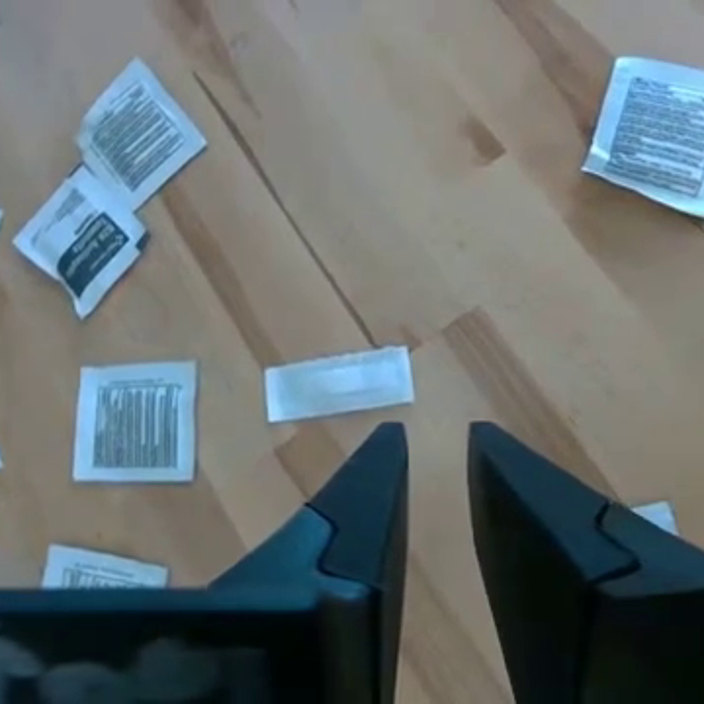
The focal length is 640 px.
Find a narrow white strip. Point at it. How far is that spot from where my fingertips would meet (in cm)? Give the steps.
Where the fingertips would meet: pixel (451, 456), depth ≈ 10.9 cm
Narrow white strip: pixel (337, 384), depth ≈ 25.4 cm
Forward = object depth - fingertip depth = 25.4 - 10.9 = 14.5 cm
Right of the fingertips ≈ -3.1 cm
Down from the fingertips ≈ -0.4 cm
Distance = √(forward² + right² + down²) = √(14.5² + (-3.1)² + (-0.4)²) = 14.8 cm
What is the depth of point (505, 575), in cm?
8.6
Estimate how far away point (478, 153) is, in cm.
25.4
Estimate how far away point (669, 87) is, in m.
0.238
